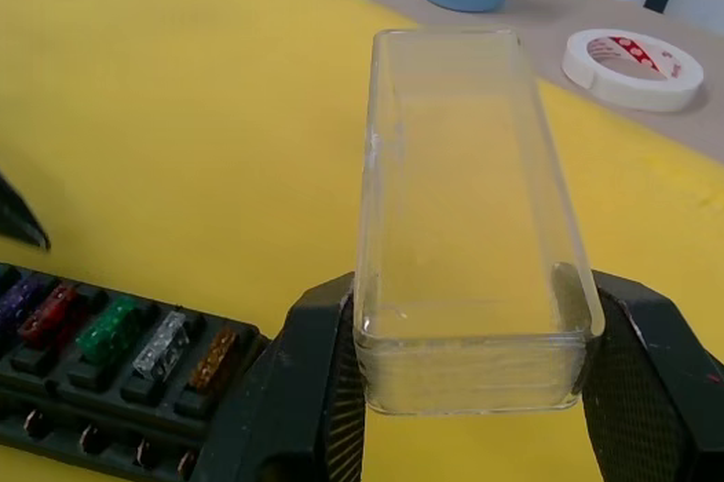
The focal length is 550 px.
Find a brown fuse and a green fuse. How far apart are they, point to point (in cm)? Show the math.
Brown fuse: pixel (211, 368), depth ≈ 15.2 cm
Green fuse: pixel (112, 333), depth ≈ 15.3 cm
Offset across the image ≈ 3.0 cm
Depth offset = 15.3 - 15.2 = 0.1 cm
Total distance = √(offset across the image² + depth offset²) = √(3.0² + 0.1²) = 3.0 cm
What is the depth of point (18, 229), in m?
0.192
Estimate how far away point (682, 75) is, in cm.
41.1
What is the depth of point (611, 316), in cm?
7.8
